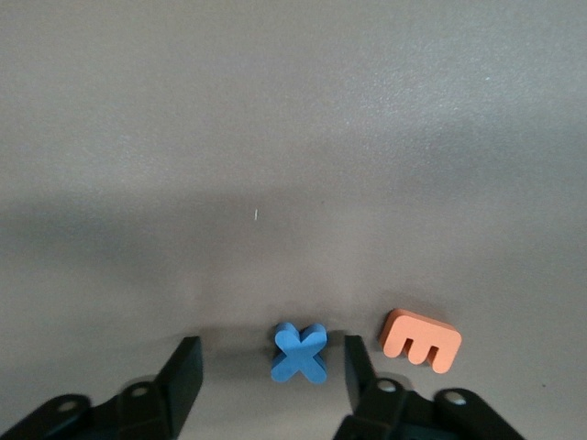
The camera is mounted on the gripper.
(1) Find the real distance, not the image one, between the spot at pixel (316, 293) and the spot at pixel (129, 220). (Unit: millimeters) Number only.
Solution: 86
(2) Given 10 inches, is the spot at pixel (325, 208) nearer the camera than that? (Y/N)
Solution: Y
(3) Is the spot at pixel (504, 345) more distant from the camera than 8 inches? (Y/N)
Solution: N
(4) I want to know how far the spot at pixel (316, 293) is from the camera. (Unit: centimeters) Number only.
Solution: 15.5
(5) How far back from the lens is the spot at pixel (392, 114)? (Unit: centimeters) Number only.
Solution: 14.4
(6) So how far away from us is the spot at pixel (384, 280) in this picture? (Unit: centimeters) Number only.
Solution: 15.5
